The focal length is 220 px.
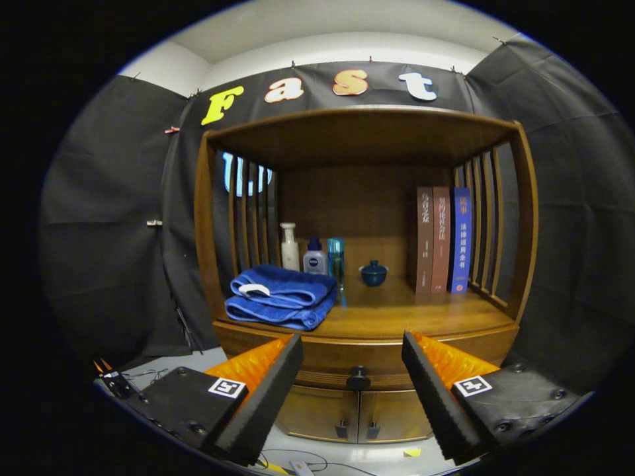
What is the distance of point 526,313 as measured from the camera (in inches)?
20.86

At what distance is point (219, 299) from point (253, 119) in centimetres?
117.8

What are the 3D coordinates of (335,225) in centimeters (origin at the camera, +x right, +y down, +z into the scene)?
(5.1, -4.4, 63.7)

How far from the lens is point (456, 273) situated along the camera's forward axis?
1.318 feet

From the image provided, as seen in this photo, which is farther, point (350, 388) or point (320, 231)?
point (320, 231)

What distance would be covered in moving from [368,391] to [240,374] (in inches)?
12.03

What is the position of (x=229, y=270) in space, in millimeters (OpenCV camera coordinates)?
(-491, 193, 1113)

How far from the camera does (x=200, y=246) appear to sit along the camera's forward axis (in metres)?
0.333

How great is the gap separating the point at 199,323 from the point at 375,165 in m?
1.382

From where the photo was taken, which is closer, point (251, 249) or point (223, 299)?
point (223, 299)

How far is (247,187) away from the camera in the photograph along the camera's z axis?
1.562 ft

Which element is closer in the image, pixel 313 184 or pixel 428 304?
pixel 428 304

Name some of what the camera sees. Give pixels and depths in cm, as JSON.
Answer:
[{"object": "drawer", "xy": [361, 363], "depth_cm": 27.2}, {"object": "blue cap", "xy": [315, 244], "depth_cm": 54.7}, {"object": "white pump bottle", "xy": [288, 246], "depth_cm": 53.7}, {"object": "cabinet", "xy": [364, 244], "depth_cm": 62.1}, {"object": "tabletop", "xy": [401, 311], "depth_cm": 35.6}, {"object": "small blue lidded cup", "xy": [374, 273], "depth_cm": 49.3}]

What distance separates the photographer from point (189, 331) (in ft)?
3.642

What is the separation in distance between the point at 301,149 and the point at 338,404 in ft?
1.906

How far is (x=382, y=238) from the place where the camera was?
606 millimetres

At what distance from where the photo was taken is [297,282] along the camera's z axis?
396mm

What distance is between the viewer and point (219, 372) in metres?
0.081
